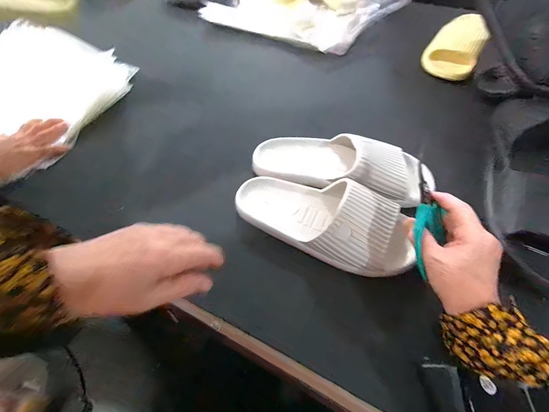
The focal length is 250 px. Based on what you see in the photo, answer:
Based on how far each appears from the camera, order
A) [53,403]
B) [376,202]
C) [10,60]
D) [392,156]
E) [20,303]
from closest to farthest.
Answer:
[20,303]
[376,202]
[392,156]
[53,403]
[10,60]

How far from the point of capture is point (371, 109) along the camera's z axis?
597mm

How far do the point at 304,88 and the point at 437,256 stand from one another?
44.5 cm

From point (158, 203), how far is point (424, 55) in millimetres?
653

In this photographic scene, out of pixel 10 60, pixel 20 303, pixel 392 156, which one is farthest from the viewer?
pixel 10 60

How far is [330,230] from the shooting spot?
31.5 cm

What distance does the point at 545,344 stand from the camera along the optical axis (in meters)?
0.213

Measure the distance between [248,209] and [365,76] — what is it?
0.458 meters

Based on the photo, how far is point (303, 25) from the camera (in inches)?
24.48

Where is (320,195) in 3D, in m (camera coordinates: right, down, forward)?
(0.070, -0.015, 0.386)

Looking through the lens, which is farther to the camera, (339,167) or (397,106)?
(397,106)

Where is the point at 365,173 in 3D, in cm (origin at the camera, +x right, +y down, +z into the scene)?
(12.4, -4.4, 34.5)

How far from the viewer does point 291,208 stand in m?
0.380

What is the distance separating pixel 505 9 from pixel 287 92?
0.420m

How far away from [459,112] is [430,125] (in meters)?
0.059

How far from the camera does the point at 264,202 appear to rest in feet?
1.251

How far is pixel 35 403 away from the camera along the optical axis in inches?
21.18

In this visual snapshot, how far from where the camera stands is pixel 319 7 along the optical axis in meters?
0.656

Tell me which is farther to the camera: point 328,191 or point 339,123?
point 339,123

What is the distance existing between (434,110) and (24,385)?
1.061m

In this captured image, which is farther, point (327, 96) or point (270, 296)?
point (327, 96)

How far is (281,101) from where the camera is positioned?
0.538 metres

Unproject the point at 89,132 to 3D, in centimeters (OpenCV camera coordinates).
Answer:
(-37.9, -15.0, 52.6)
